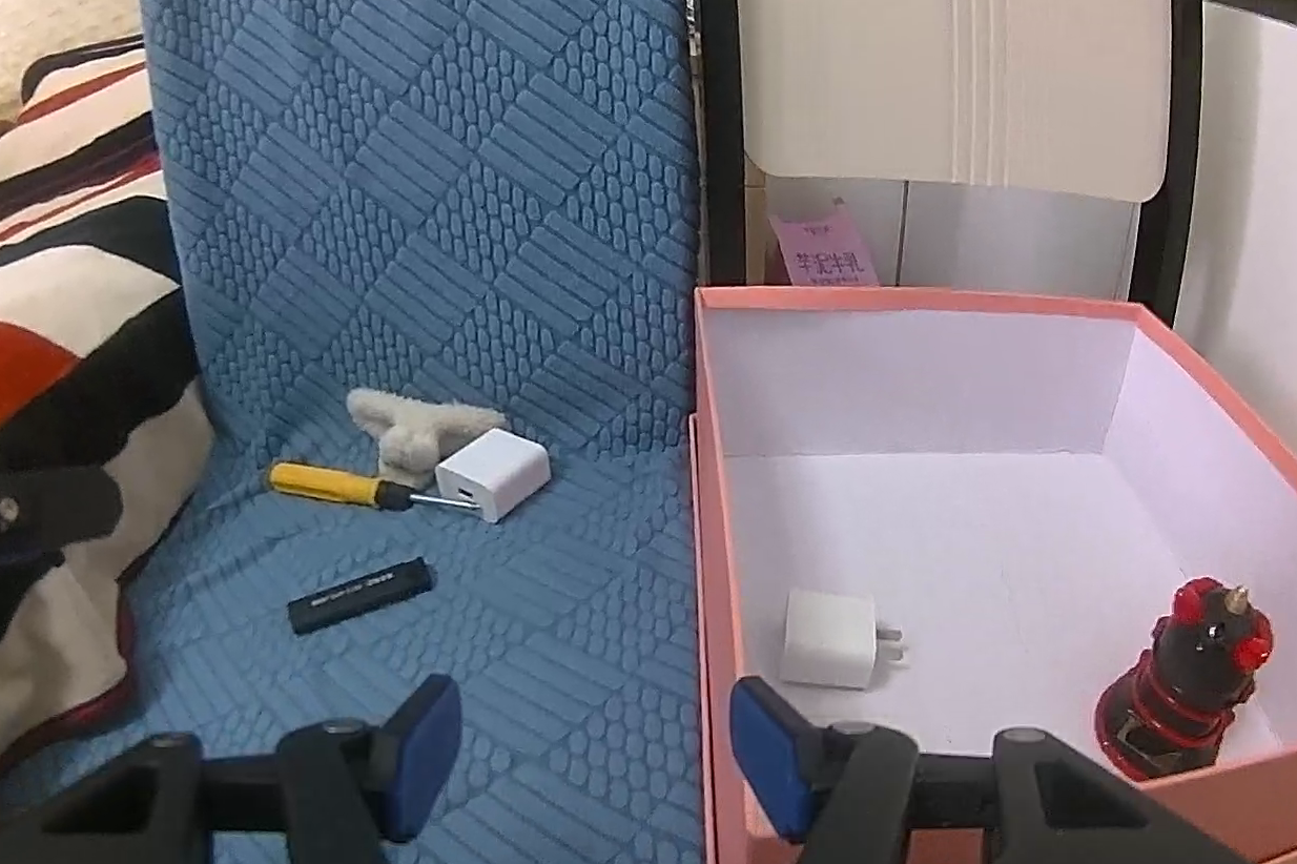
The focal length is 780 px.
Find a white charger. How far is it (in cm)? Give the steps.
Position in the image: (496, 470)
Edges: (458, 500), (533, 442)
Span in pixels = sqrt((533 - 458)^2 + (500 - 442)^2) = 95 px
Physical span: about 5.8 cm
Depth = focal length * physical span / span in pixels = 780 * 5.8 / 95 = 47.6 cm
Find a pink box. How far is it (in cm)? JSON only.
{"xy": [1015, 470], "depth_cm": 45.7}
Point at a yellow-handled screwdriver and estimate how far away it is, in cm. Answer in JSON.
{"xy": [297, 479], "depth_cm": 48.8}
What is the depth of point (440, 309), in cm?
46.8
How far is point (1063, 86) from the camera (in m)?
0.340
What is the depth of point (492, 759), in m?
0.354
